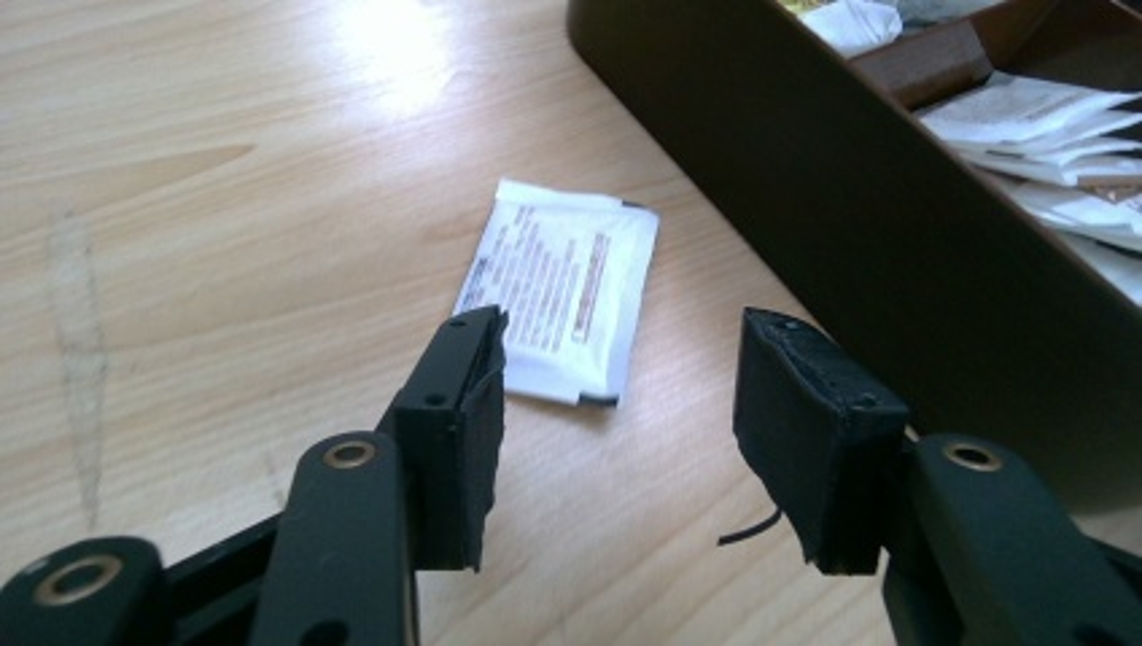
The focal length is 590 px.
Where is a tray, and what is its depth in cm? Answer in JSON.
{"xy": [863, 203], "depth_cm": 14.1}
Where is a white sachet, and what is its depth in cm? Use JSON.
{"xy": [561, 286], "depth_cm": 16.0}
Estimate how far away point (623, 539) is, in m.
0.14
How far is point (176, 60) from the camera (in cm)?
19.5
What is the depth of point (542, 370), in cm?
14.7
